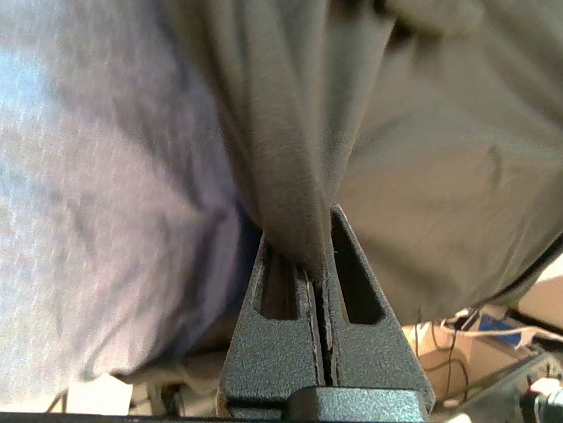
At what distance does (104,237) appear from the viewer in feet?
0.56

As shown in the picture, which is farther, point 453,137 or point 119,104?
point 453,137

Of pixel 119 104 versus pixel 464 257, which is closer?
pixel 119 104

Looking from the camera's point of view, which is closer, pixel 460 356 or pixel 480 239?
pixel 480 239

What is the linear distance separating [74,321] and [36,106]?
0.10m

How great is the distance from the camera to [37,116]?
5.69 inches

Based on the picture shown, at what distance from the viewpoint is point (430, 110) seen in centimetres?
23.8

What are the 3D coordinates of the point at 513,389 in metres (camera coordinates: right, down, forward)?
(0.279, 0.214, 0.463)

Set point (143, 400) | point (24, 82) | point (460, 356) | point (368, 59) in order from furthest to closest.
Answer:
point (460, 356), point (143, 400), point (368, 59), point (24, 82)

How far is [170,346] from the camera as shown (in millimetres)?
214

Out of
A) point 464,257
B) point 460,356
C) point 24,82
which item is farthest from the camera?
point 460,356

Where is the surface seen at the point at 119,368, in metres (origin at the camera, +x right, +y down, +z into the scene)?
(-0.090, 0.087, 0.207)

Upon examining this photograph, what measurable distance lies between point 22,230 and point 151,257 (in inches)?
2.18

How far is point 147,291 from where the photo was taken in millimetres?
192

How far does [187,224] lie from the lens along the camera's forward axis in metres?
0.19

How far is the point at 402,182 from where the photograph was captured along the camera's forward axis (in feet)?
0.77

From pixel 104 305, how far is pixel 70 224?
45 millimetres

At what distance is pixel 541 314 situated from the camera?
1108mm

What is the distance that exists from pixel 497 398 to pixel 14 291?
502 mm

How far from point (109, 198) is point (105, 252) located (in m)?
0.03

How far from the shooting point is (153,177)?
0.17 m

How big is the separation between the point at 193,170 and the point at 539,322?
1263mm

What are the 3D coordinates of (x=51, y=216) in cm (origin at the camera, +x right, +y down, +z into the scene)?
(-9.7, 0.2, 15.8)
